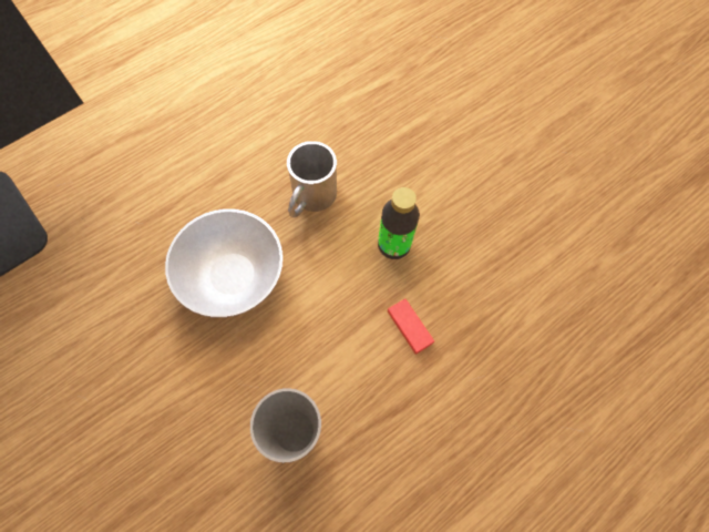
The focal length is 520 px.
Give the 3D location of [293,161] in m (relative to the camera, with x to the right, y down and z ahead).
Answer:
(-0.090, -0.153, 0.751)

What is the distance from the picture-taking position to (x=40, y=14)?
3.071 ft

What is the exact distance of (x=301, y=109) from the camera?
34.15 inches

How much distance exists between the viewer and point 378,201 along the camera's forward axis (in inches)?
31.66

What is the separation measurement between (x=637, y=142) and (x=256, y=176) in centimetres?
62.9

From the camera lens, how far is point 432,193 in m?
0.811

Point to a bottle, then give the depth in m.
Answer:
(398, 224), 0.670 m

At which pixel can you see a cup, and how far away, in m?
[285, 425], 0.673 m

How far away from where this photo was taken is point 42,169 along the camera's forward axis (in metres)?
0.816

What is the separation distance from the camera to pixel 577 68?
0.911 m

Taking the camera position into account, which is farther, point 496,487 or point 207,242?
point 207,242

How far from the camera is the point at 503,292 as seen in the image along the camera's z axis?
0.751 metres

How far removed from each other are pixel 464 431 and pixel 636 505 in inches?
8.96

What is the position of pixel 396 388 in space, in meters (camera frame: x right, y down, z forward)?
(0.056, 0.166, 0.697)

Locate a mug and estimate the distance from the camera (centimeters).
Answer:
(311,169), 80.4 centimeters

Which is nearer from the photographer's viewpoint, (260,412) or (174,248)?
(260,412)

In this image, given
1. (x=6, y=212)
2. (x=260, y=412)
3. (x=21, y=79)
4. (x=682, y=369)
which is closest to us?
(x=260, y=412)

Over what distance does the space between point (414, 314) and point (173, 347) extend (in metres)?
0.338

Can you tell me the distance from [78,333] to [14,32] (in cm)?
38.2

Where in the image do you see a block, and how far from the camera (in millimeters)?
(410, 326), 713 millimeters

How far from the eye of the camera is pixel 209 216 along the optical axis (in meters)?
0.733
